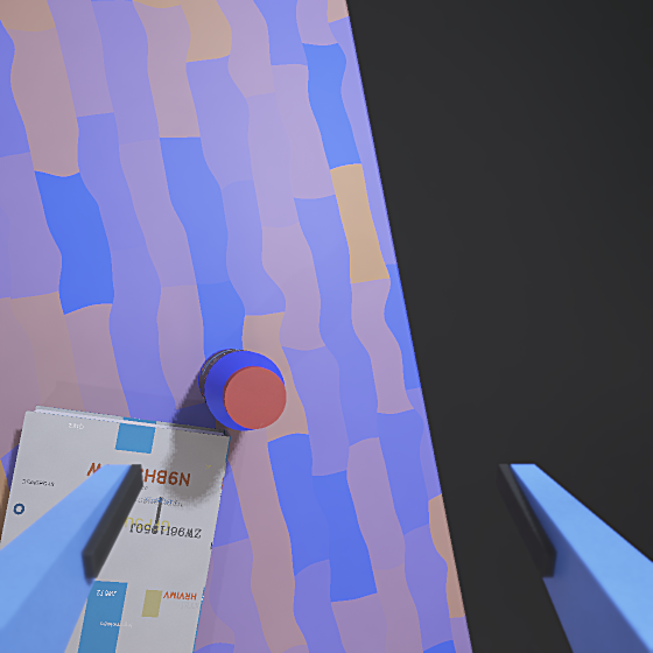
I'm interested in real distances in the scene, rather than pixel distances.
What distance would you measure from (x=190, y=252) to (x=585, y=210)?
1.078 metres

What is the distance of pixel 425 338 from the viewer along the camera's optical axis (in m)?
1.165

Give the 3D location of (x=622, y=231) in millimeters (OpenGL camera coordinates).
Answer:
(629, 202, -1283)

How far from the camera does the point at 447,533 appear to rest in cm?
45.5

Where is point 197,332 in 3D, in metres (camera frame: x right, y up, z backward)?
(-0.088, -0.004, -0.411)

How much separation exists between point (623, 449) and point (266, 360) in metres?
1.179

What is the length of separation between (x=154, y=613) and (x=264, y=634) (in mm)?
86

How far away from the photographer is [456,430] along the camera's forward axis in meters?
1.178

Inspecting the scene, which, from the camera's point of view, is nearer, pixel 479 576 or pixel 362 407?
pixel 362 407

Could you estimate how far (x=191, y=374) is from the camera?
410 millimetres

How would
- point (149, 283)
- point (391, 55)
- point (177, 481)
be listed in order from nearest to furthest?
point (177, 481) < point (149, 283) < point (391, 55)

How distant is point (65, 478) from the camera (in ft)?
1.187

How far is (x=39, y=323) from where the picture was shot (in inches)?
15.22

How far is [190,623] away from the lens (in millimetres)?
378

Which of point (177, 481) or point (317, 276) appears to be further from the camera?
point (317, 276)

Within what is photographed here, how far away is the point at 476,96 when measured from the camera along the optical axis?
3.942 feet

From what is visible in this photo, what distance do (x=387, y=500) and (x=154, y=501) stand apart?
0.168 m

